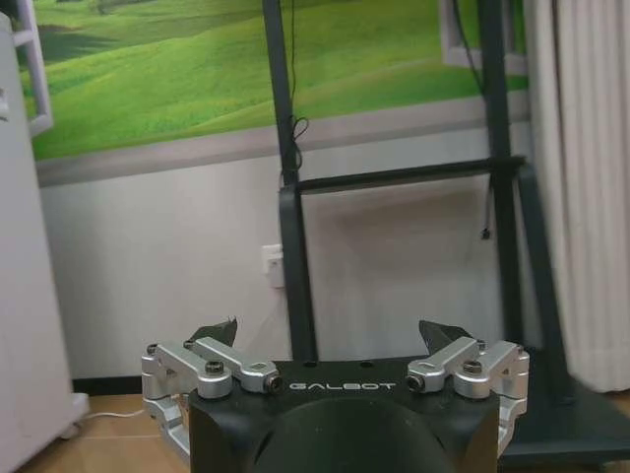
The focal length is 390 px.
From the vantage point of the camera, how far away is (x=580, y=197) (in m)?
0.881

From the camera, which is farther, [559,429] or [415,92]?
[415,92]

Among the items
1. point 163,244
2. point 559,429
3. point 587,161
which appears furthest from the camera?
point 163,244

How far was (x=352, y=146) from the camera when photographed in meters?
1.073

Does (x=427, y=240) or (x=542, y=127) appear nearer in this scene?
(x=542, y=127)

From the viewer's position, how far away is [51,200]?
47.00 inches

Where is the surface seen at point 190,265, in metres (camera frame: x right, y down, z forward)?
(-0.363, 0.079, 1.162)

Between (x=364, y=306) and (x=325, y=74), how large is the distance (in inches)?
26.10

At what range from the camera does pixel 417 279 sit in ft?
3.566

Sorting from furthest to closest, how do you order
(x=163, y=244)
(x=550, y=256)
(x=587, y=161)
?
(x=163, y=244), (x=587, y=161), (x=550, y=256)

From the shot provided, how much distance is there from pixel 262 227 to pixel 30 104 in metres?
0.813

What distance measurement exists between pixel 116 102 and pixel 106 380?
2.844 feet

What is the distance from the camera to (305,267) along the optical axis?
2.885 ft

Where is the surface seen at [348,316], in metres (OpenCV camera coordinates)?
(0.110, 0.225, 1.118)

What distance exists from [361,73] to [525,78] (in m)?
0.426

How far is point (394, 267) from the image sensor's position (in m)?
1.091

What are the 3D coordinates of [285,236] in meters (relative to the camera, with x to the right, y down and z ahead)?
(-0.054, -0.005, 0.845)

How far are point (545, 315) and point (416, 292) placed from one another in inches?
14.17

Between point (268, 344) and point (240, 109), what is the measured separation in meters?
0.692

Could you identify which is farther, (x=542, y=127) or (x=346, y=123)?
(x=346, y=123)

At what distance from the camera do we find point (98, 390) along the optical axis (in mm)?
1225

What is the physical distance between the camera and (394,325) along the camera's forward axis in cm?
110.6

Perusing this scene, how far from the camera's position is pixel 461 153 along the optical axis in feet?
3.416
